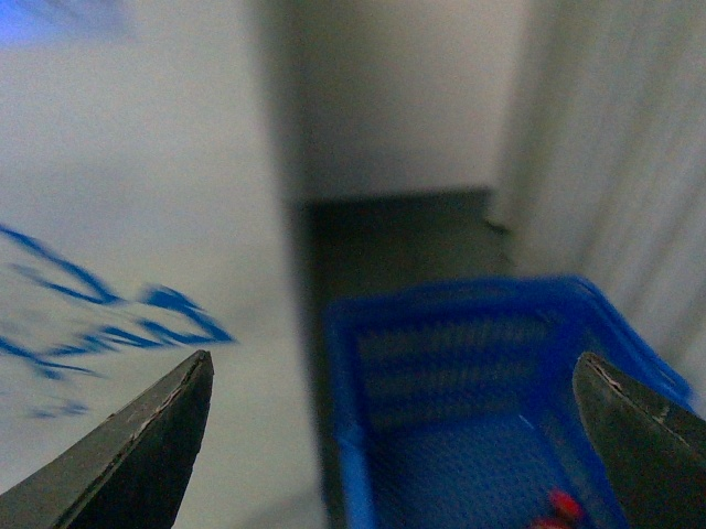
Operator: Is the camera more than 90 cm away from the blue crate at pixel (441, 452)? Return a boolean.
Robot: false
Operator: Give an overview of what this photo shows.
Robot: A blue plastic crate sits in a dim space between pale surfaces, with a small red item partly visible inside it near the bottom of the view. A whitish surface with blue marks fills the left side, and dark gripper fingers reach in from the lower corners. Much of the picture is blurry.
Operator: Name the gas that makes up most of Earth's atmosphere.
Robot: Nitrogen
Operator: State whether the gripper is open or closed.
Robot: Open
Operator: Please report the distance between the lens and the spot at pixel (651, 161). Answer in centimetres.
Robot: 58.6
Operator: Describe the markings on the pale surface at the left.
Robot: Blue streaks and brushstroke-like lines
